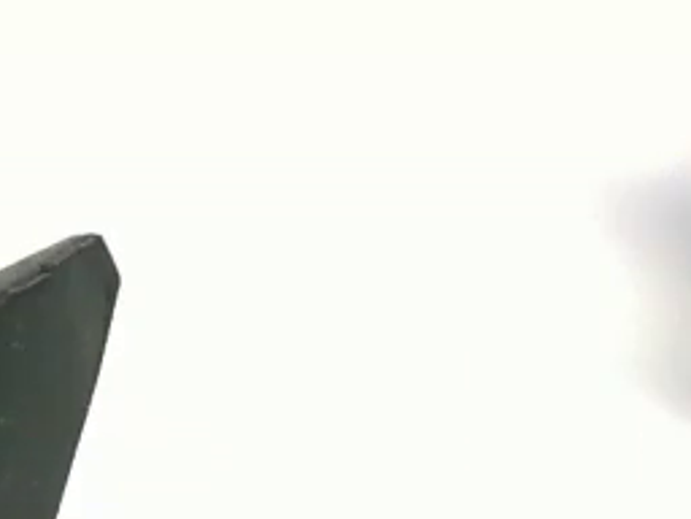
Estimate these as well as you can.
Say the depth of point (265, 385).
Its depth is about 34.0 cm.
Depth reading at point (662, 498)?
Maybe 31.5 cm.
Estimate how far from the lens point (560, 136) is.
Close to 29.5 cm.
